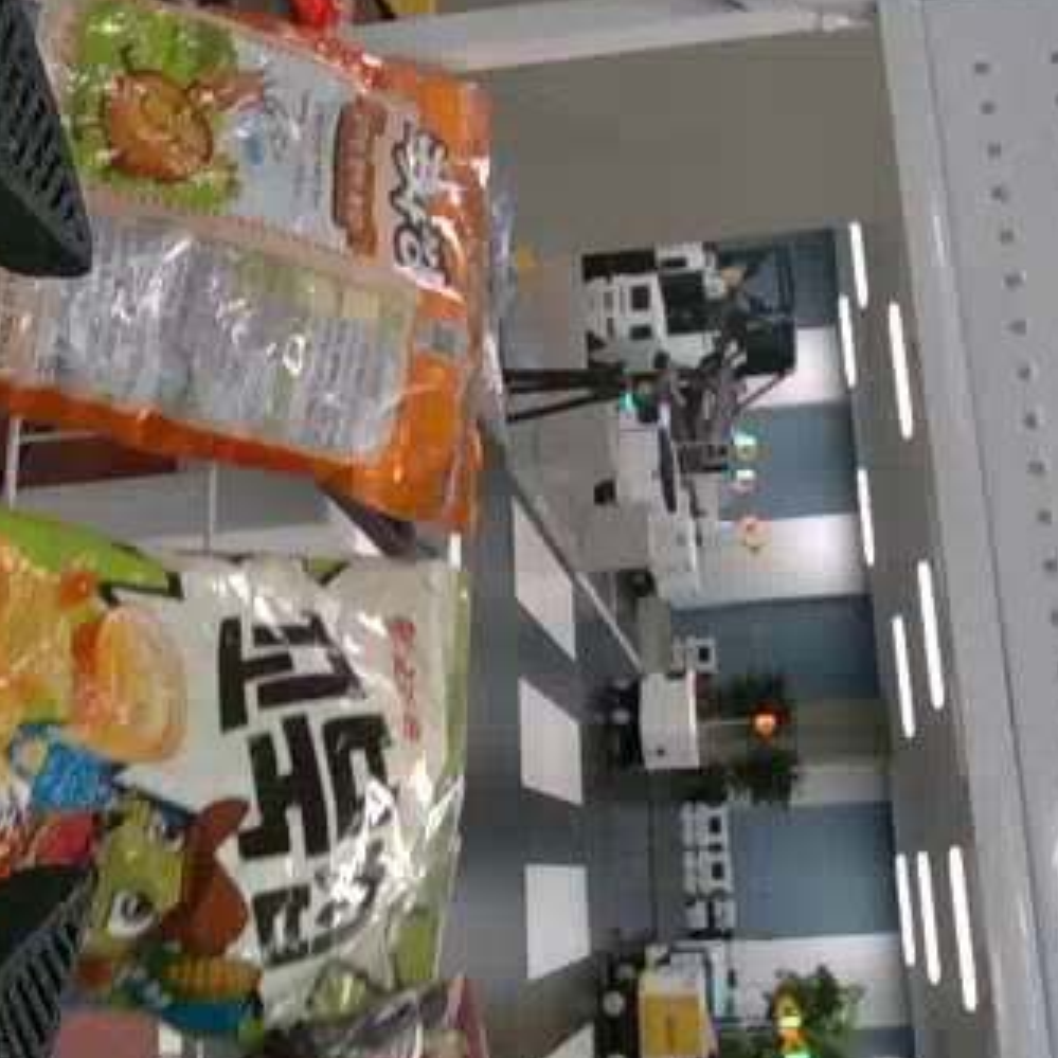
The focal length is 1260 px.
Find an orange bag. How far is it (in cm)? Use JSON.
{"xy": [274, 316], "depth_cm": 40.1}
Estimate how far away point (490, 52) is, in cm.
46.0
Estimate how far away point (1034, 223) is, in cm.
41.2
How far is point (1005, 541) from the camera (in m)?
0.391
